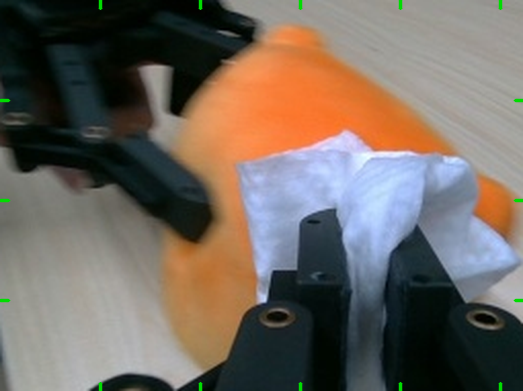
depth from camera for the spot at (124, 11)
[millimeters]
It's roughly 192 millimetres from the lens.
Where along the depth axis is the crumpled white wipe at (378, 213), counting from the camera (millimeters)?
Roughly 86 millimetres from the viewpoint.
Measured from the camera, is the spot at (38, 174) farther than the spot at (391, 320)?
yes
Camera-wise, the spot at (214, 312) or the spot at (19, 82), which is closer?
That would be the spot at (214, 312).
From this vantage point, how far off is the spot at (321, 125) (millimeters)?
Depth: 131 millimetres.
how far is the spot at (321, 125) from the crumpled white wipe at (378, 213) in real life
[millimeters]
The distance is about 51 millimetres.
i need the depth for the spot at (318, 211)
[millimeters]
I'd estimate 98 millimetres.
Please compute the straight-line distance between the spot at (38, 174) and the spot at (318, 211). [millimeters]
313 millimetres
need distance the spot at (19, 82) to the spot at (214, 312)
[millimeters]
Somewhere around 107 millimetres.
